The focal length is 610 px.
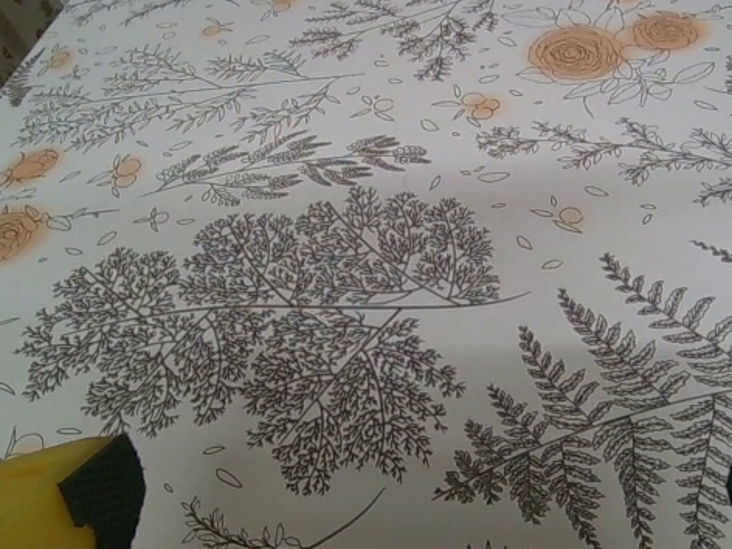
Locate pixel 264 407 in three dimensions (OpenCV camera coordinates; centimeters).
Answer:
(-2.9, 3.8, 17.8)

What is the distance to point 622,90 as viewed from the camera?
22.8 cm

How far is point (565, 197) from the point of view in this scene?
0.661 feet

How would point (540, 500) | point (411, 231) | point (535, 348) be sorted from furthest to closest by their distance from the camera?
point (411, 231)
point (535, 348)
point (540, 500)

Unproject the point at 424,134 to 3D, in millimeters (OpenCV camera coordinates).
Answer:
(23, -55, 234)

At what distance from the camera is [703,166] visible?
0.198m

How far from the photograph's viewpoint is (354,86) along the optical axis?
25.9 centimetres

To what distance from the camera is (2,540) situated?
0.236ft

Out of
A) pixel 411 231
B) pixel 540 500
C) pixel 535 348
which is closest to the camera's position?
pixel 540 500

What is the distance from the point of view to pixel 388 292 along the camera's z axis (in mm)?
193

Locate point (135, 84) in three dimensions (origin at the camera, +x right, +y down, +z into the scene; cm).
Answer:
(-10.8, -9.0, 29.0)

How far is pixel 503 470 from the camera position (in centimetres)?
15.3

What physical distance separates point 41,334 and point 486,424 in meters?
0.148

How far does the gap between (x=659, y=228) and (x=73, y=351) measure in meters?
0.192

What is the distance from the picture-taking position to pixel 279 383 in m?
0.181

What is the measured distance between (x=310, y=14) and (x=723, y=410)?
0.836ft

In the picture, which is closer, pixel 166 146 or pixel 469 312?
pixel 469 312

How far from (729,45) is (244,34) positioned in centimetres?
22.3

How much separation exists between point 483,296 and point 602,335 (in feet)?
0.122

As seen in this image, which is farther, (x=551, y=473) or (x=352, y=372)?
(x=352, y=372)

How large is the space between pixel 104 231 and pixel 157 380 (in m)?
0.073

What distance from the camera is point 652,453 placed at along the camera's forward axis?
0.485 feet

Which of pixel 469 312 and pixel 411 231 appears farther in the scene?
pixel 411 231
